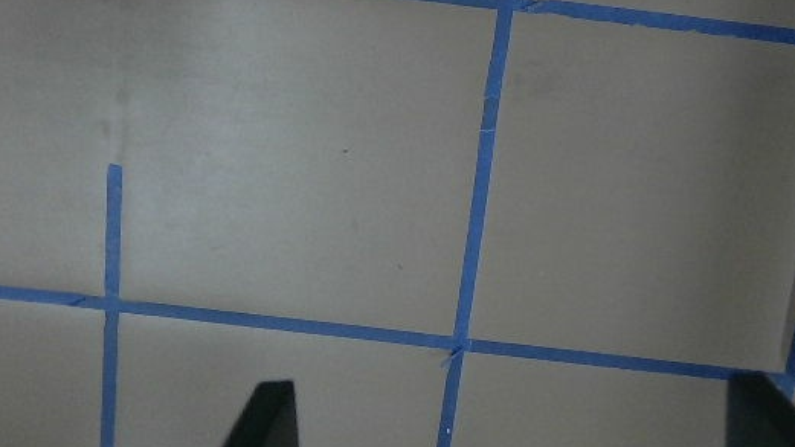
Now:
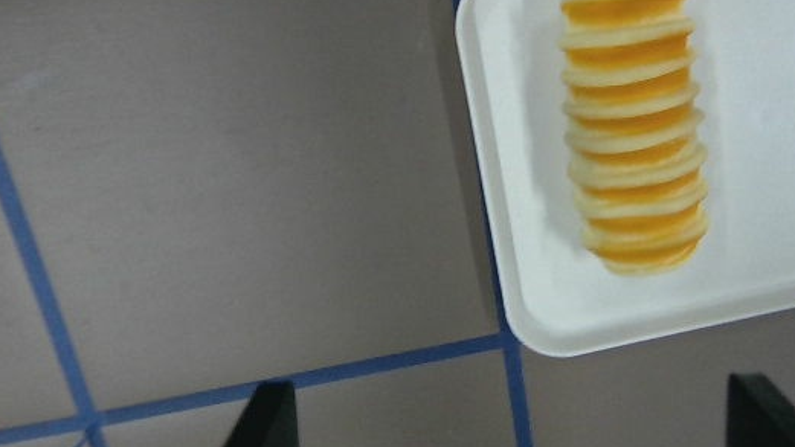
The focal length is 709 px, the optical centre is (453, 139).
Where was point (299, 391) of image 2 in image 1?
[623, 371]
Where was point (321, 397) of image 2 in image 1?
[637, 381]
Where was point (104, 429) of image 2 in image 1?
[466, 354]
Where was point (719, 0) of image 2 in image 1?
out of view
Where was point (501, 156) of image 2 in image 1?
out of view
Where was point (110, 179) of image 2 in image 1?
[559, 168]
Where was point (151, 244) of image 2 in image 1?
[565, 224]
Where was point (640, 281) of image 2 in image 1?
out of view
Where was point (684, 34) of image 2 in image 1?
out of view
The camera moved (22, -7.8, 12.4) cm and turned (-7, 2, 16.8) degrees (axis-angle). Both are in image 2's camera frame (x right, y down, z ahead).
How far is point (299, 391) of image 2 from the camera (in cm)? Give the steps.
In image 1: (623, 371)
Lens distortion: small
Corrected for the turn = (623, 371) rotated by (7, -2, -16.8) degrees = (638, 225)
Disparity in x = 638 − 299 = 339 px
Pixels from centre = 638 − 453 = 185 px
Depth = (focal length × move right − pixels from centre × move ahead) / disparity = (709 × 22 − 185 × 12.4) / 339 = (15598 − 2294) / 339 = 13304 / 339 = 39.2 cm
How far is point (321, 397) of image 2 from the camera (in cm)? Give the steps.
In image 1: (637, 381)
Lens distortion: small
Corrected for the turn = (637, 381) rotated by (7, -2, -16.8) degrees = (654, 230)
Disparity in x = 654 − 321 = 333 px
Pixels from centre = 654 − 453 = 201 px
Depth = (focal length × move right − pixels from centre × move ahead) / disparity = (709 × 22 − 201 × 12.4) / 333 = (15598 − 2492.4) / 333 = 13105.6 / 333 = 39.4 cm
